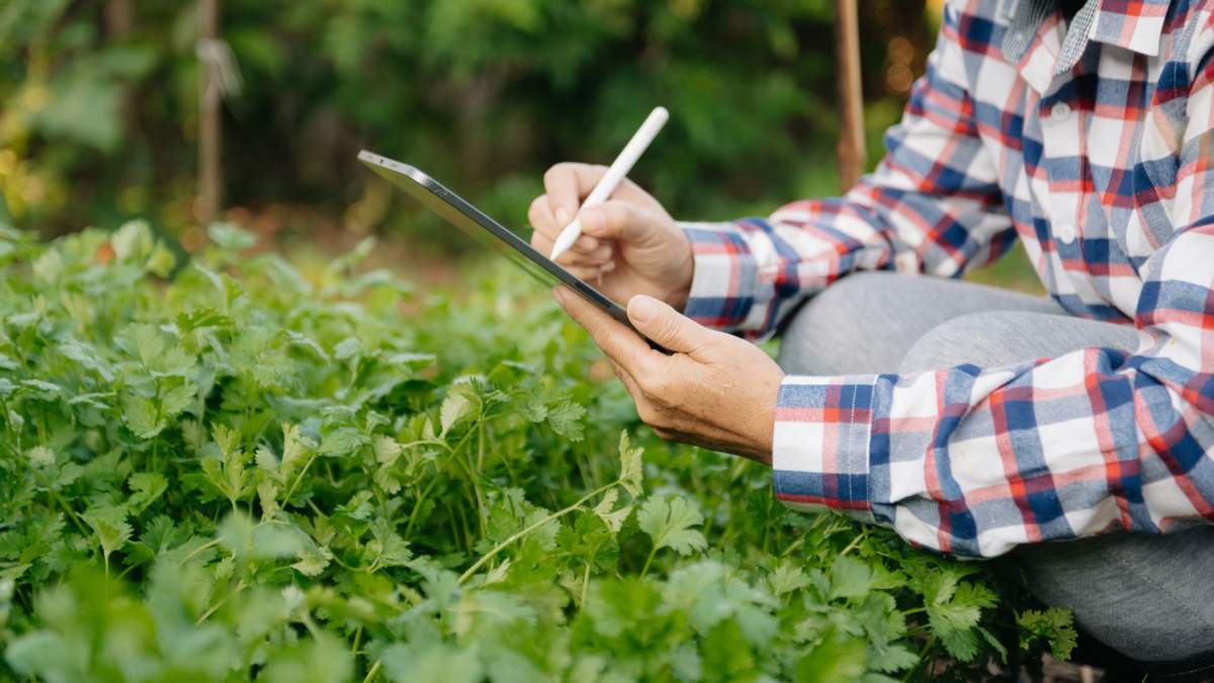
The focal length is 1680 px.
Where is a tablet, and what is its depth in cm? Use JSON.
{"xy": [487, 230], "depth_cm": 105.3}
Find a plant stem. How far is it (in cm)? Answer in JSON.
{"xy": [529, 530], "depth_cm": 103.2}
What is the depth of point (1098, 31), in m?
1.108
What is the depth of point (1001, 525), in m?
1.023
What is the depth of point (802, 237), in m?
1.368
